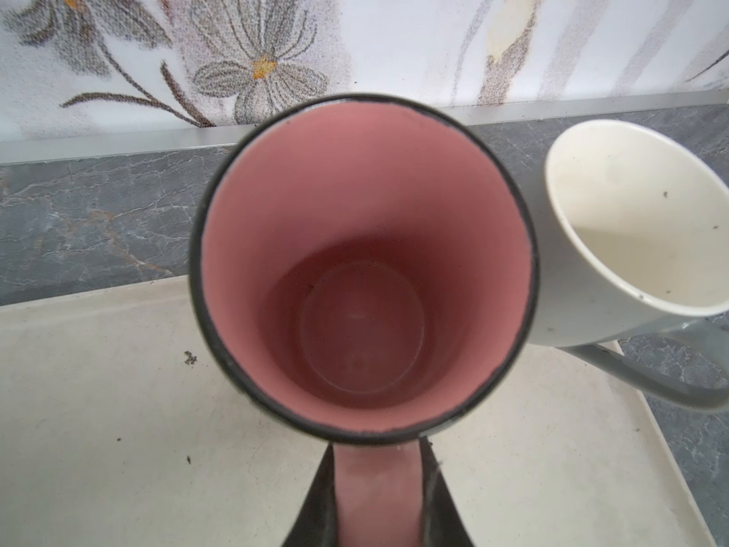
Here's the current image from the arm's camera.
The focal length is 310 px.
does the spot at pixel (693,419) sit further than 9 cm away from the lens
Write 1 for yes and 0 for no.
1
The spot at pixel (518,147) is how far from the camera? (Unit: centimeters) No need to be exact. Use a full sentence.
From the lens, the spot at pixel (518,147) is about 26 cm away.
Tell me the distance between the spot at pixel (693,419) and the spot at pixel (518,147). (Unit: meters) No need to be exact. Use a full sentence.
The vector from the spot at pixel (693,419) to the spot at pixel (518,147) has a length of 0.22 m.
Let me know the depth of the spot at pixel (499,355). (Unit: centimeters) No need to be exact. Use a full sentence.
The distance from the camera to the spot at pixel (499,355) is 7 cm.
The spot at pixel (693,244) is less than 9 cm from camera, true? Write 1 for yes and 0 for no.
0
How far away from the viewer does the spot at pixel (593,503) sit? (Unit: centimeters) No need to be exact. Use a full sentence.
The depth of the spot at pixel (593,503) is 16 cm.
